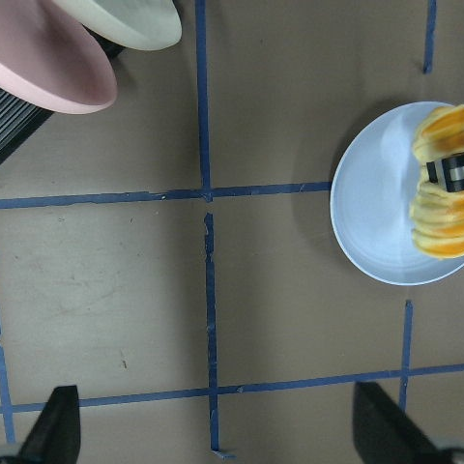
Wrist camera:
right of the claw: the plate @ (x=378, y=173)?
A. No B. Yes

B.

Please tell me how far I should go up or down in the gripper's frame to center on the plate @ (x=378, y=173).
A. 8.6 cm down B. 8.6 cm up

B.

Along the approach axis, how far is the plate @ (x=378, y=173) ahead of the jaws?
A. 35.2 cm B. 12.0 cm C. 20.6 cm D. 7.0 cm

A.

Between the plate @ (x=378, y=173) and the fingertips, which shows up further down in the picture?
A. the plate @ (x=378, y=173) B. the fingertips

B.

